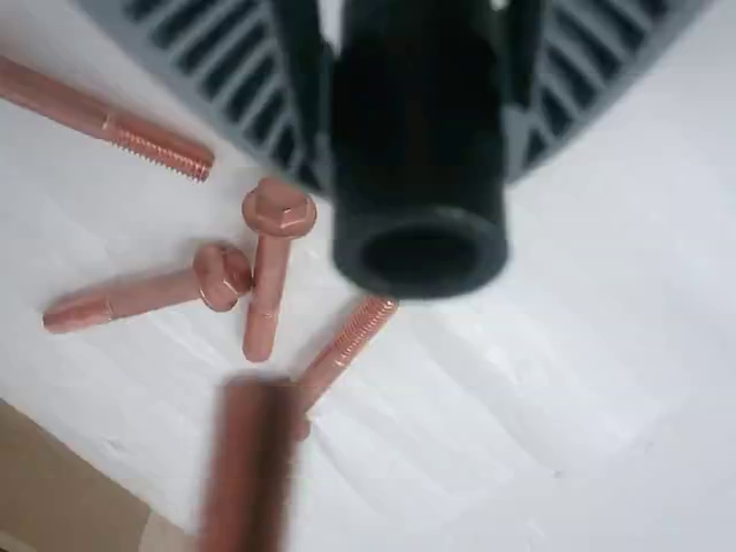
(1) What distance is the point at column 604, row 510 from the camera at (centimeters)? No need to be exact.
Solution: 22 cm
(2) How far does the camera sit from the point at column 449, row 492 (centimeters)? No need to be exact.
Solution: 23 cm
(3) From where this photo was taken, how far away is the point at column 489, row 475 (centimeters)? No need to be exact.
Solution: 22 cm
